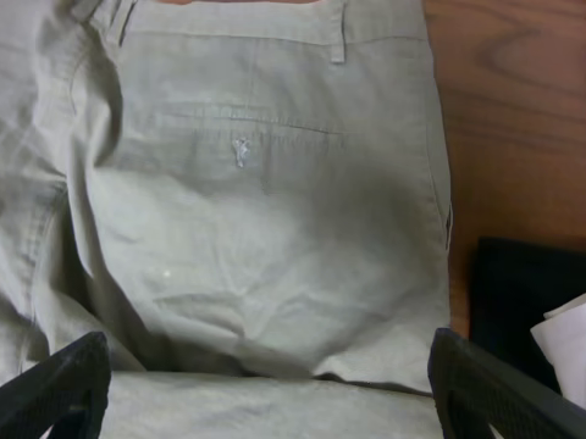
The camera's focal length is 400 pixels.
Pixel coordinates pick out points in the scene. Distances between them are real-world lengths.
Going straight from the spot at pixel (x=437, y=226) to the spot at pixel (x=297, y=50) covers 6 in.
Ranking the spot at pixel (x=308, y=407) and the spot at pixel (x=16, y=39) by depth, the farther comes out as the spot at pixel (x=16, y=39).
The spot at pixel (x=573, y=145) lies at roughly 11 in from the camera.
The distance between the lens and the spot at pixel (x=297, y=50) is 12 in.
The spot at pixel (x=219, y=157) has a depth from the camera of 11 in.
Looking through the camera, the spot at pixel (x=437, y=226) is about 11 in away.
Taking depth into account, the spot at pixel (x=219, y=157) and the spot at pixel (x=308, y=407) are 7 in apart.
